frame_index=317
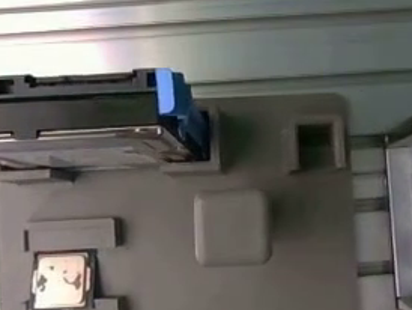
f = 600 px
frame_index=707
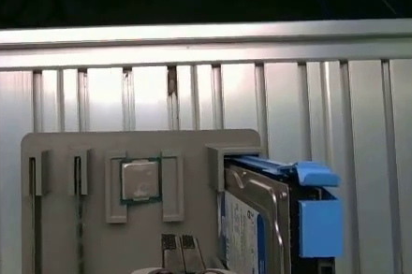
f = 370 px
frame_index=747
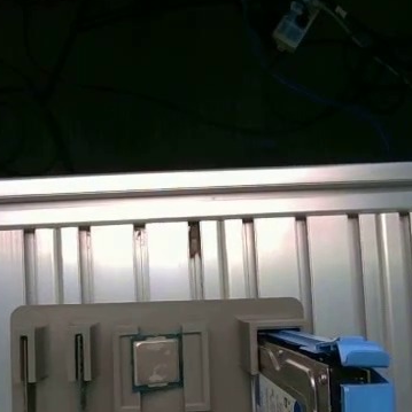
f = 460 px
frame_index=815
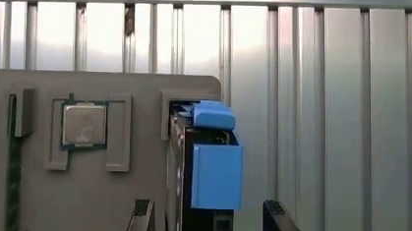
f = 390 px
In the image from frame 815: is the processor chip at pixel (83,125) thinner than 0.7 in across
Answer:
Nope
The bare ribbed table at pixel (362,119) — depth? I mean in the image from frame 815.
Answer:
12.9 in
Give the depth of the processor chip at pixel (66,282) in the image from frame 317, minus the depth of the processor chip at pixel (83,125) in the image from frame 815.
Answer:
2.1 in
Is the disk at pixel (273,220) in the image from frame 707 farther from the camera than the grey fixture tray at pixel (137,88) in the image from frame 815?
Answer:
Nope
